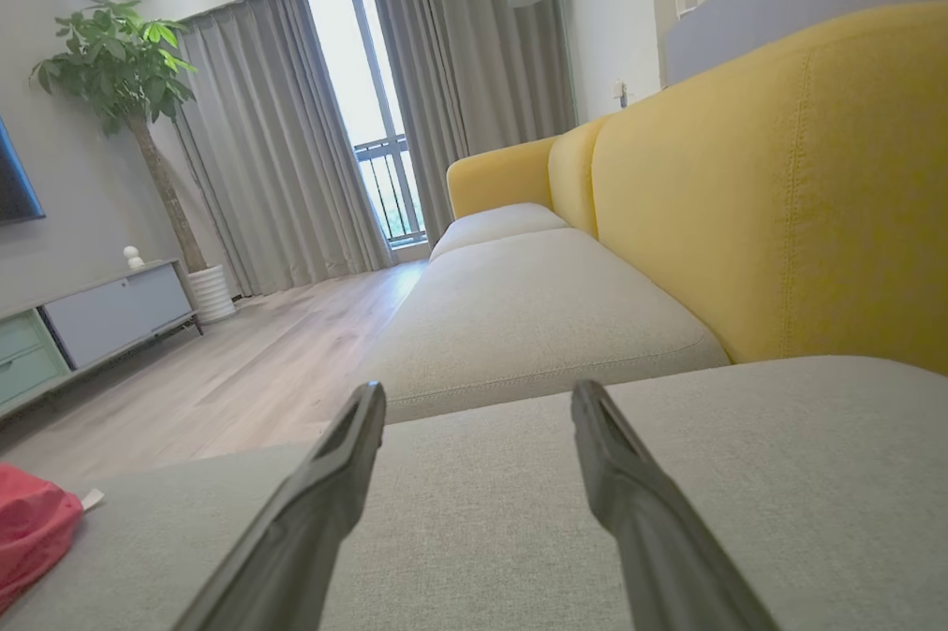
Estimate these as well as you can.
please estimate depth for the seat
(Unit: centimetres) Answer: about 29 centimeters
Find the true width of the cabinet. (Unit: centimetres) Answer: about 33 centimeters
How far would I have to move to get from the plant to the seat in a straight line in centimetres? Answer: about 350 centimeters
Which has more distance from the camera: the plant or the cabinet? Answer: the plant
